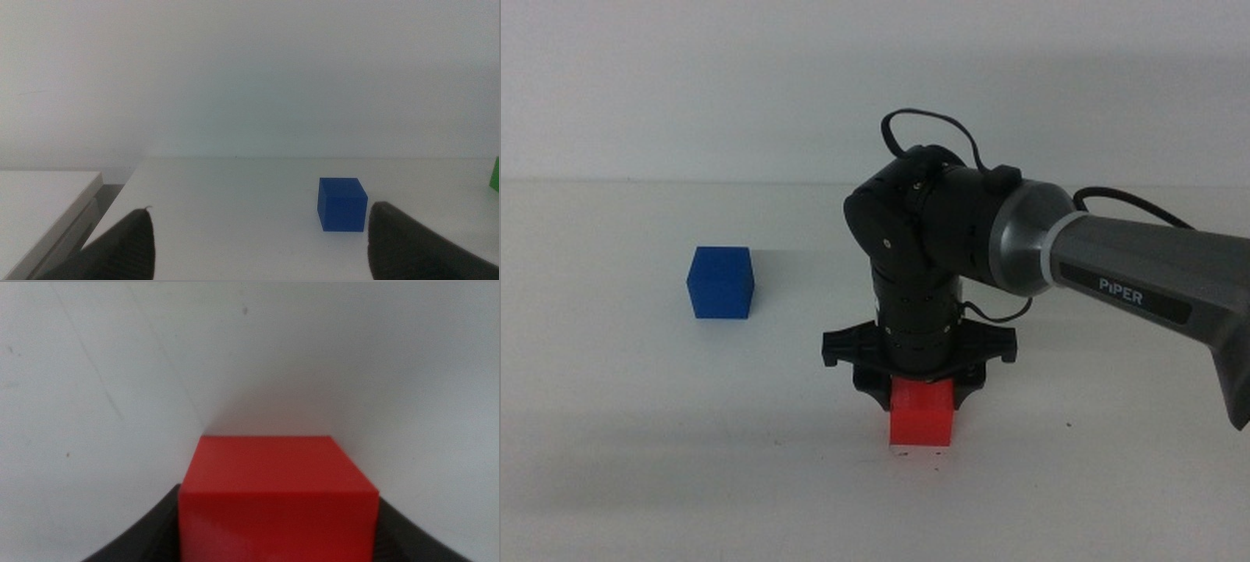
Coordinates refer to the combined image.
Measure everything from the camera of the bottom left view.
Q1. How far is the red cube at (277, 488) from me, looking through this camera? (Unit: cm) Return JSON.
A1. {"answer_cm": 9.6}

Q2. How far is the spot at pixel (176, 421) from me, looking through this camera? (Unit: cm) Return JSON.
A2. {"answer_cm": 13.4}

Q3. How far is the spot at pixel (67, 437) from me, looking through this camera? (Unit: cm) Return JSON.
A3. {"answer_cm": 13.4}

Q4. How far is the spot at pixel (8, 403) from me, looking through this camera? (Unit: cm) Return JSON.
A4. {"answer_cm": 12.9}

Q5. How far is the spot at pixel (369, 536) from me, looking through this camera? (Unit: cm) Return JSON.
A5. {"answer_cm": 9.6}

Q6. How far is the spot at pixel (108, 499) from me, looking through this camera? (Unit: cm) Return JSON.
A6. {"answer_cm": 14.1}

